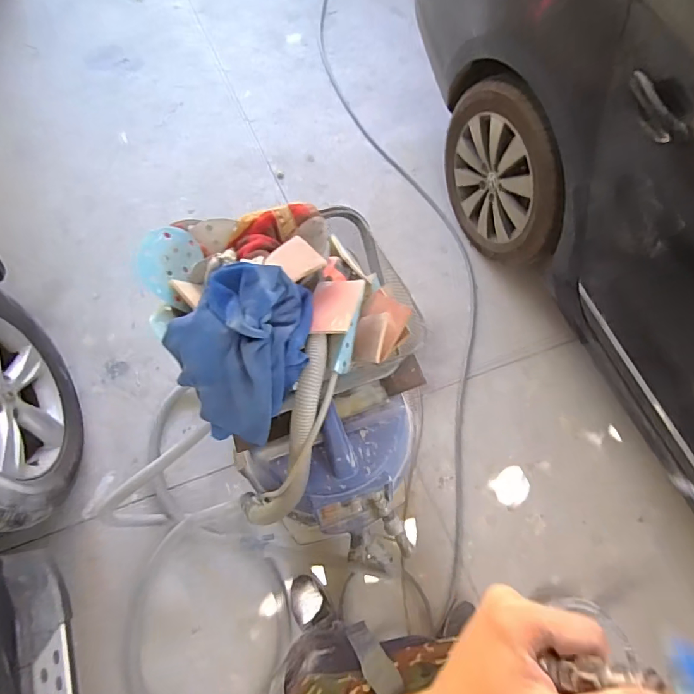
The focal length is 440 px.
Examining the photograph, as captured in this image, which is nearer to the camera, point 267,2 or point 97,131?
point 97,131

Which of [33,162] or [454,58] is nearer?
[454,58]

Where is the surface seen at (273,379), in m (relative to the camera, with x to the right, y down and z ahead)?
(-0.096, 0.043, 0.579)

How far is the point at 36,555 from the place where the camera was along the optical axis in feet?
3.26

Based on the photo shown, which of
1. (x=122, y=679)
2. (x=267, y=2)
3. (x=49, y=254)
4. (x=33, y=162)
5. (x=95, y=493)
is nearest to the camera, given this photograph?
(x=122, y=679)

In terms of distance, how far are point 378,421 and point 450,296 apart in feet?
3.07

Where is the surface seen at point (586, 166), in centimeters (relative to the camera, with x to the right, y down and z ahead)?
(58.6, -44.2, 107.4)

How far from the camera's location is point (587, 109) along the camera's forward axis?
1.03 m

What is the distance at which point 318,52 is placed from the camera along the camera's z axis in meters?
2.09

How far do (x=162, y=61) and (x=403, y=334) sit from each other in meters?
2.17

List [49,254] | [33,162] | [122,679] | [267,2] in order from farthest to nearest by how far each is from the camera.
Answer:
[267,2]
[33,162]
[49,254]
[122,679]

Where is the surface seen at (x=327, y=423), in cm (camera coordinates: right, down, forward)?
(-3.2, 12.6, 72.1)

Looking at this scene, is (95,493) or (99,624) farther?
(95,493)

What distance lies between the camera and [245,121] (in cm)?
194.6

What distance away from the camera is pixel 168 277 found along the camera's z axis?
65.7 cm

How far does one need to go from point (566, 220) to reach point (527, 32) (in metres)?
0.50

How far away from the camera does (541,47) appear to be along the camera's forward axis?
43.68 inches

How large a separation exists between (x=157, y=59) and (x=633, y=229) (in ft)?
7.27

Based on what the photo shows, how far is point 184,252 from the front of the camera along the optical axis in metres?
0.70

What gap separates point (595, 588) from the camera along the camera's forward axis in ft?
4.18

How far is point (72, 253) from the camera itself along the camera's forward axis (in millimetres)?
1589

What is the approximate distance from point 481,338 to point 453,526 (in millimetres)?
636

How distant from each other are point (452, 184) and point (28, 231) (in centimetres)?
155.2
